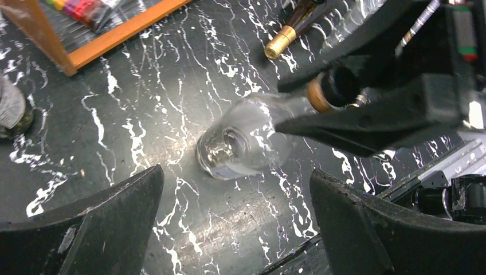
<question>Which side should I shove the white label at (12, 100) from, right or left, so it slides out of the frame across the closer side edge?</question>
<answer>right</answer>
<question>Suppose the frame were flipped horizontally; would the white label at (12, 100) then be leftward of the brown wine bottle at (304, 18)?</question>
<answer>no</answer>
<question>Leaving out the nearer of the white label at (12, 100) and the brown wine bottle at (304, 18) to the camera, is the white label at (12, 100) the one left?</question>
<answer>no</answer>
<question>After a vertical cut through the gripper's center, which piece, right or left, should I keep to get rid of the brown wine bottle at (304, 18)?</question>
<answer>left</answer>
